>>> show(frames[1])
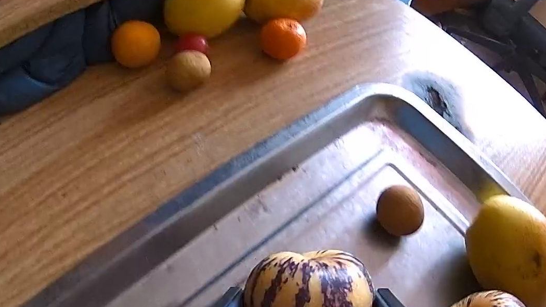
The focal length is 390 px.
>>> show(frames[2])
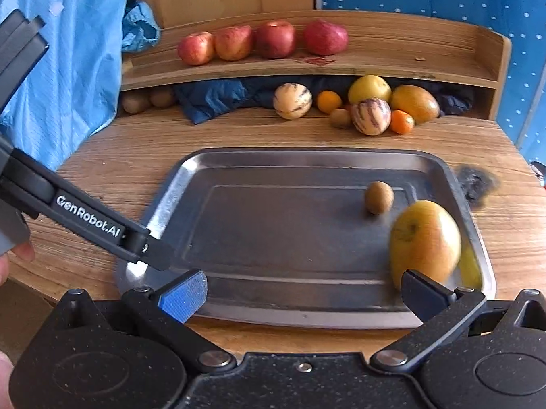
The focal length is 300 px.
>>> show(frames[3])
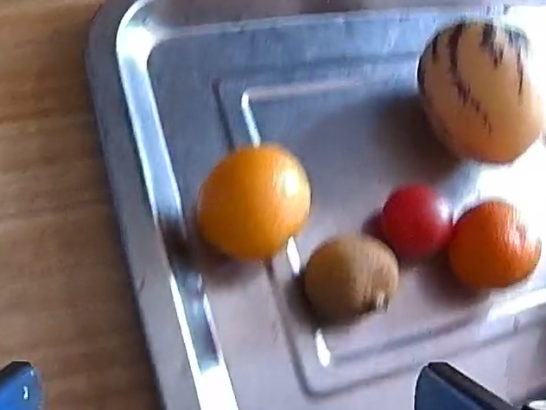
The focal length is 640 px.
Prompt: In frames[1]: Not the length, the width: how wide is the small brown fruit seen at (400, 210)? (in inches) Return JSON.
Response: {"value_in": 1.1}

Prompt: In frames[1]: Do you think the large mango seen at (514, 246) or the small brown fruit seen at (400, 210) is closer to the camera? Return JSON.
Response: {"value": "large mango"}

